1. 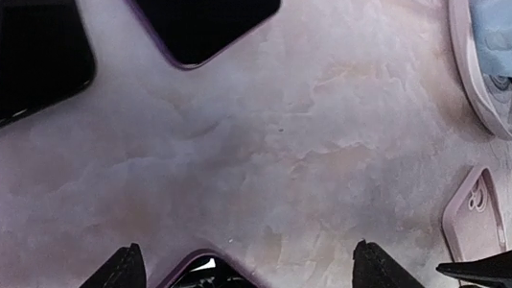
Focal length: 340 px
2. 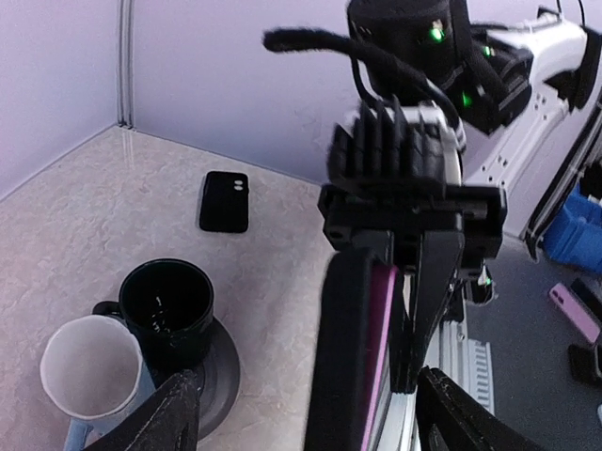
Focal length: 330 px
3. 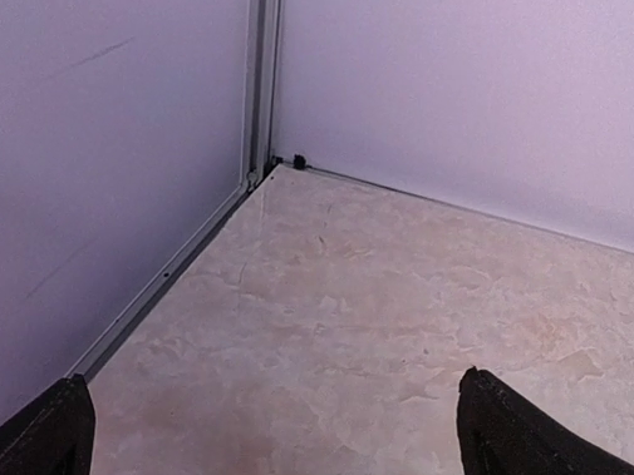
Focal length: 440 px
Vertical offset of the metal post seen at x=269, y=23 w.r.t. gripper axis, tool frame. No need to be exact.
0.04 metres up
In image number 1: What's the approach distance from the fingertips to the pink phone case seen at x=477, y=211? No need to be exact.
Roughly 0.11 metres
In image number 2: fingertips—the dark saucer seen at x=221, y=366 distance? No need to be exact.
Roughly 0.26 metres
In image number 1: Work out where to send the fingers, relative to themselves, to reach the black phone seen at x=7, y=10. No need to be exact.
0.10 metres to the left, 0.07 metres up and 0.06 metres forward
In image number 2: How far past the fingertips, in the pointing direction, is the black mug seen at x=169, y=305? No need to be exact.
Roughly 0.21 metres
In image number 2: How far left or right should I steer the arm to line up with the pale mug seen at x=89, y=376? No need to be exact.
0.18 metres to the left
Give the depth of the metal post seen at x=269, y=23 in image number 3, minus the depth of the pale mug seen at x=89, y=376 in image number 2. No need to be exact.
0.24 metres
